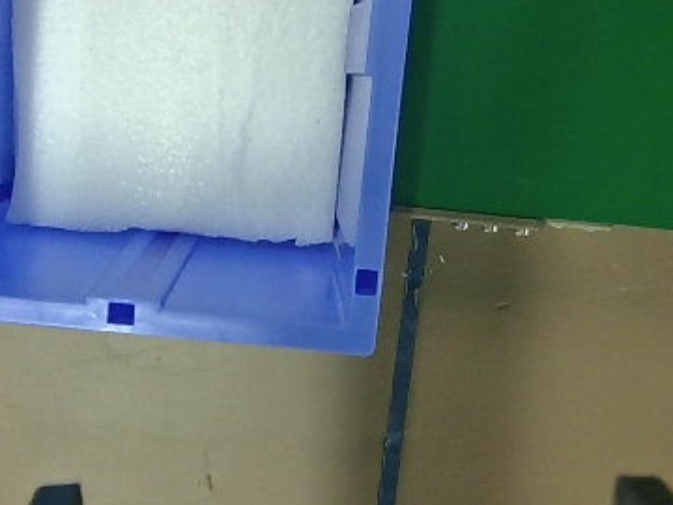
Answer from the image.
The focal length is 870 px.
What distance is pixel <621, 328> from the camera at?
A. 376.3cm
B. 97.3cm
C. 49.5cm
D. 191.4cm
C
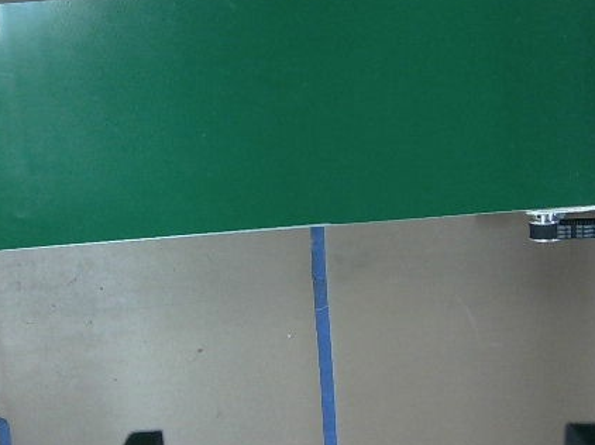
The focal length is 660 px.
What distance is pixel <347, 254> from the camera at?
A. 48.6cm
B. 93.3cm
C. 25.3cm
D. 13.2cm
A
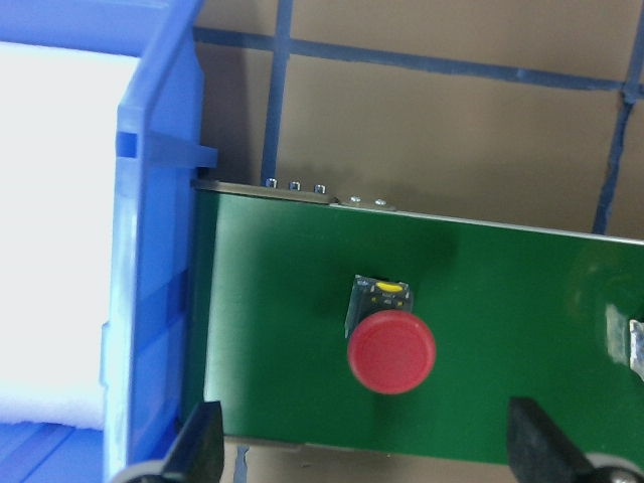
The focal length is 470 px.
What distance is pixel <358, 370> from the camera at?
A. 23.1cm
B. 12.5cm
A
